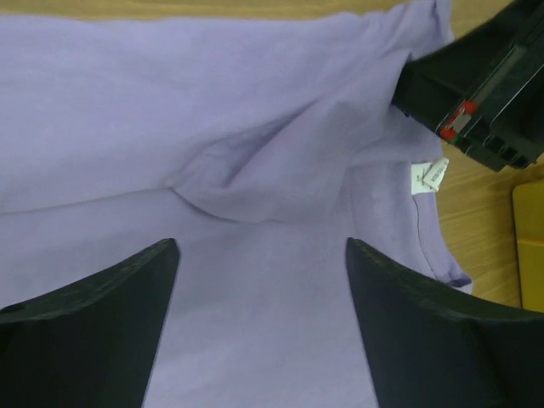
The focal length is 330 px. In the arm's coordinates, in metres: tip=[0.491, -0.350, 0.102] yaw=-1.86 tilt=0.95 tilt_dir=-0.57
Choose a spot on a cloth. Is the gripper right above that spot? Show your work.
Cloth: at (213, 127)
Going straight down, the gripper lands at: (225, 234)
Gap right in the picture ≈ -0.008 m
Gap up in the picture ≈ 0.070 m
Picture right, in the arm's axes = (cos(yaw), sin(yaw)) = (cos(-1.86), sin(-1.86)) = (-0.285, -0.958)
Picture up, in the arm's axes = (-sin(yaw), cos(yaw)) = (0.958, -0.285)
Move = gap right · picture right + gap up · picture up = -0.008 · (-0.285, -0.958) + 0.070 · (0.958, -0.285) = (0.069, -0.012) m
Goal = tip + move = (0.491, -0.350) + (0.069, -0.012) = (0.560, -0.362) m
Length of the move = √(0.069² + (-0.012)²) = 0.070 m
Lined up (within 0.02 m)? 0.070 ≥ 0.02, so no
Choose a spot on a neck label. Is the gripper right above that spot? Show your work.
Neck label: at (429, 178)
Going straight down, the gripper lands at: (225, 234)
Gap right in the picture ≈ 0.169 m
Gap up in the picture ≈ 0.041 m
Picture right, in the arm's axes = (cos(yaw), sin(yaw)) = (cos(-1.86), sin(-1.86)) = (-0.285, -0.958)
Picture up, in the arm's axes = (-sin(yaw), cos(yaw)) = (0.958, -0.285)
Move = gap right · picture right + gap up · picture up = 0.169 · (-0.285, -0.958) + 0.041 · (0.958, -0.285) = (-0.009, -0.174) m
Goal = tip + move = (0.491, -0.350) + (-0.009, -0.174) = (0.482, -0.524) m
Length of the move = √((-0.009)² + (-0.174)²) = 0.174 m
Lined up (within 0.02 m)? 0.174 ≥ 0.02, so no
